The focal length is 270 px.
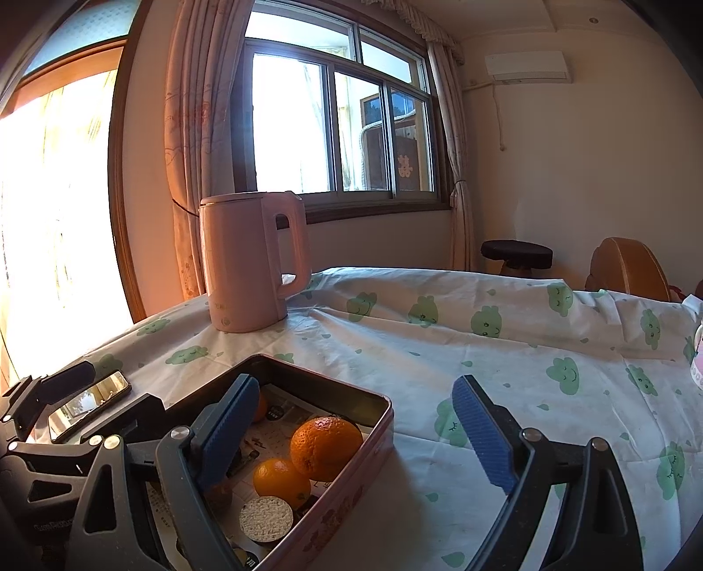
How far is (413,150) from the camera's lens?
189.5 centimetres

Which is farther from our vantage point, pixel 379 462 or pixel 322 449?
pixel 379 462

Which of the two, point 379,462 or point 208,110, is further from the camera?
point 208,110

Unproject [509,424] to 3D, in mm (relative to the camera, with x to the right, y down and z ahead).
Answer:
(48, 37, 67)

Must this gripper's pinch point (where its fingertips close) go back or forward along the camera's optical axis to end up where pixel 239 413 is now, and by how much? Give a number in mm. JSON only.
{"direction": "back", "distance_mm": 39}

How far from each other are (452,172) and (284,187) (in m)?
1.53

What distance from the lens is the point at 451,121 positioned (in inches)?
69.22

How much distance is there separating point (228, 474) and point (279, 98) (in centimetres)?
153.3

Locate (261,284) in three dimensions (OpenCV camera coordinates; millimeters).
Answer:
(-143, -28, 398)

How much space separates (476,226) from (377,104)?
4.732 ft

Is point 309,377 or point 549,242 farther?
point 549,242

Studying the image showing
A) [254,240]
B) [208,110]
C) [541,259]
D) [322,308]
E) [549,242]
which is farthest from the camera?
[549,242]

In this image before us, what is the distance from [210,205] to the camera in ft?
1.12

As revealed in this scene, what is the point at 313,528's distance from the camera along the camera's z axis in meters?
0.10

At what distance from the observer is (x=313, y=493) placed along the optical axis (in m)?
0.15

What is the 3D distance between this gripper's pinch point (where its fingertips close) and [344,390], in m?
0.08

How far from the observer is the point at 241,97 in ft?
2.83

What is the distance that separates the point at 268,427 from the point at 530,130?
2675mm

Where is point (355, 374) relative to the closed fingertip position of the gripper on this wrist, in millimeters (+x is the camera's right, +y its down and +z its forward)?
(0, 41, 157)

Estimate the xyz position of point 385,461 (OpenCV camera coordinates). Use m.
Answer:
(0.023, 0.119, 0.177)

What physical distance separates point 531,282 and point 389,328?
0.756 feet

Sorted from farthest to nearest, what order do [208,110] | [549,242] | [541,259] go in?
[549,242] → [541,259] → [208,110]

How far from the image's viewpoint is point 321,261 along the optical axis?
1396 mm

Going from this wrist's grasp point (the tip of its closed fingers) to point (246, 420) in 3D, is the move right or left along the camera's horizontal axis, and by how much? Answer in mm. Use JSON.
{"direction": "left", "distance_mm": 44}

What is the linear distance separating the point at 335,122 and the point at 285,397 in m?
1.54

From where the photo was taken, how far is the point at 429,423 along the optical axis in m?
0.21

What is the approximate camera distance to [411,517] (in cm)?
12.9
